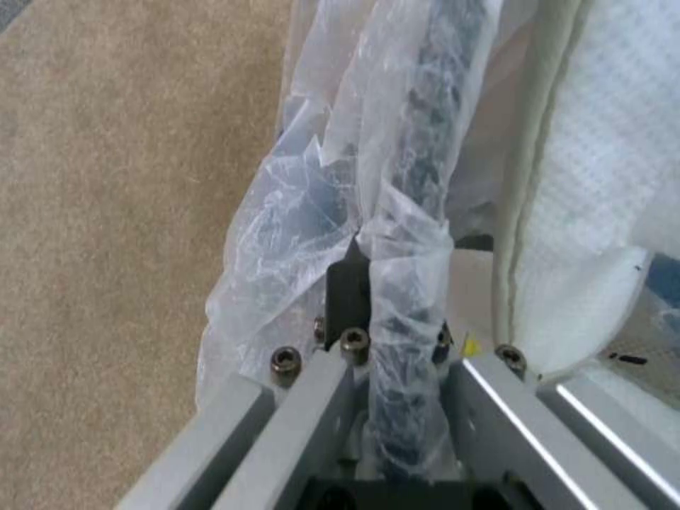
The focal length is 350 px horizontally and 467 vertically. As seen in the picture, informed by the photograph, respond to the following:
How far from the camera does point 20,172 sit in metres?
0.395

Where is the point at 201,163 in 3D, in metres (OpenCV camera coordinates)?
(-0.171, -0.086, 0.426)

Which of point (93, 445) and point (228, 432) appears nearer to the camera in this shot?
point (228, 432)

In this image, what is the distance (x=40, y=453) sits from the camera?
1.115 ft

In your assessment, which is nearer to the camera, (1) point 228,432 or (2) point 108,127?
(1) point 228,432

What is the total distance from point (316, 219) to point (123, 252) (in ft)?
1.086

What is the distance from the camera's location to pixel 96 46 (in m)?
0.434

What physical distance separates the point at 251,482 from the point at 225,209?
38.3 centimetres

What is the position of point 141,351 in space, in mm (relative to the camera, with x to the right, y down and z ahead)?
(-215, 78, 371)

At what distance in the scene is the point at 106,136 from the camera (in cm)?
41.7

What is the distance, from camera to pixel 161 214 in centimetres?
40.6

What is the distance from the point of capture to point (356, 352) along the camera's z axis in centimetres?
9.8

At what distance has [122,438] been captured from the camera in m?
0.351

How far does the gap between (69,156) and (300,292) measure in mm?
409

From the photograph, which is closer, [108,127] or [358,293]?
[358,293]

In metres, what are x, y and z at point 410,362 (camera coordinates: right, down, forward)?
(0.018, 0.020, 0.088)

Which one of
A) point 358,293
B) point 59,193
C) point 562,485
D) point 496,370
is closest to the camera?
point 562,485

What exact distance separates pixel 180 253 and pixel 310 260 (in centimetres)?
29.7

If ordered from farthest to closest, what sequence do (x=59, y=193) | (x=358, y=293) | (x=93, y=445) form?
1. (x=59, y=193)
2. (x=93, y=445)
3. (x=358, y=293)

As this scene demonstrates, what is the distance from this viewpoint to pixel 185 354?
37.5cm

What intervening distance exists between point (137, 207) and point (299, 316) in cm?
34.3

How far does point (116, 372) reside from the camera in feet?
1.193

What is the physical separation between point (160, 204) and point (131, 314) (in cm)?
10.1
